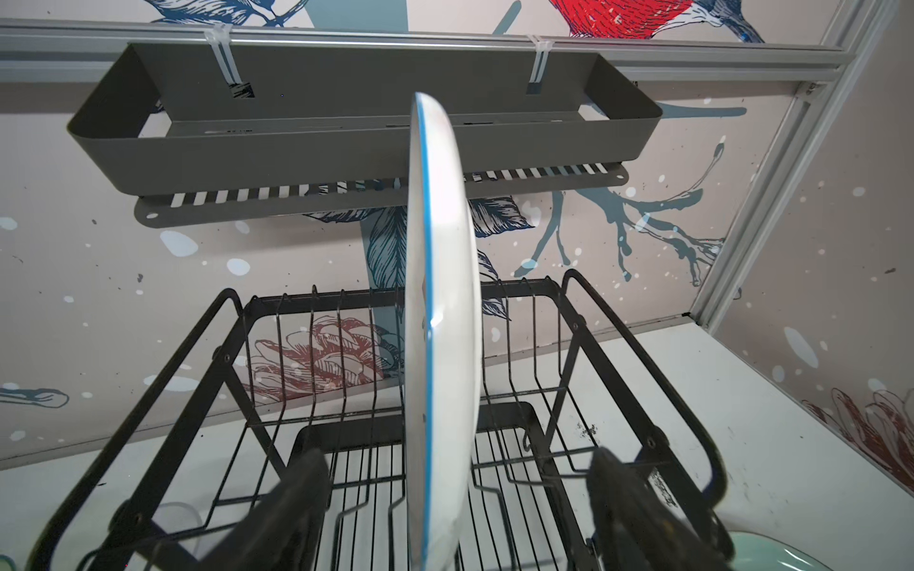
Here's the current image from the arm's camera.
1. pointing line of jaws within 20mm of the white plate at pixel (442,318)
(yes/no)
No.
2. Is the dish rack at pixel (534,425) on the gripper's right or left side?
Right.
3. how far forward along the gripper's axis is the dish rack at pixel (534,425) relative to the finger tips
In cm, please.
About 20.9cm.
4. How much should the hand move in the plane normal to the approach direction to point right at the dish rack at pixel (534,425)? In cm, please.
9.9cm to the right, then 23.2cm down.
